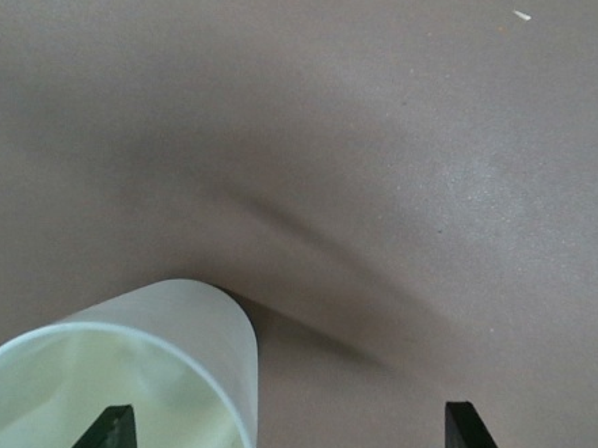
Does the end effector have to travel left to line up with the cup?
Options: No | Yes
-> Yes
